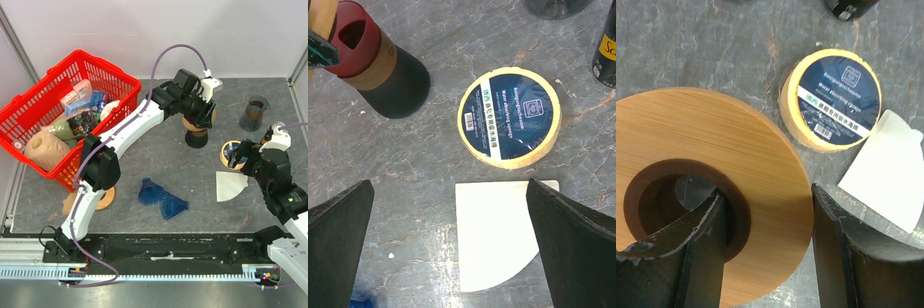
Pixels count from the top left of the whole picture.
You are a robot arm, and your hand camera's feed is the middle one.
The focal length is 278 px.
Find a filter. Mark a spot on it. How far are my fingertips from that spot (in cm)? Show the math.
Where the fingertips would meet: at (448, 187), depth ≈ 14.9 cm
Filter: at (496, 234), depth ≈ 30.1 cm
Ahead = object depth - fingertip depth = 30.1 - 14.9 = 15.2 cm
Right of the fingertips ≈ 5.0 cm
Down from the fingertips ≈ 7.0 cm
Total distance = √(ahead² + right² + down²) = √(15.2² + 5.0² + 7.0²) = 17.5 cm
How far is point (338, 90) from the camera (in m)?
0.427
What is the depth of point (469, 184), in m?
0.323
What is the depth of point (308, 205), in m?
0.399
